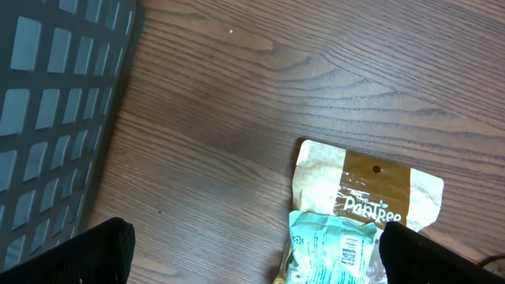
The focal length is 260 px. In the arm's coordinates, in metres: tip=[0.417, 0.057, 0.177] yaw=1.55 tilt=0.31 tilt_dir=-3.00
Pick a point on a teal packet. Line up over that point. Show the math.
Teal packet: pixel (335, 248)
Spot straight below the gripper: (261, 148)
Gap right in the picture ~ 0.071 m
Gap up in the picture ~ -0.084 m
Picture right, in the arm's axes = (cos(yaw), sin(yaw)) = (cos(1.55), sin(1.55)) = (0.021, 1.000)
Picture up, in the arm's axes = (-sin(yaw), cos(yaw)) = (-1.000, 0.021)
Move = gap right * picture right + gap up * picture up = 0.071 * (0.021, 1.000) + (-0.084) * (-1.000, 0.021) = (0.085, 0.069) m
Goal = tip + move = (0.417, 0.057) + (0.085, 0.069) = (0.502, 0.126) m
Length of the move = sqrt(0.085**2 + 0.069**2) = 0.109 m
Lined up before moving (within 0.02 m)? 0.109 >= 0.02, so no
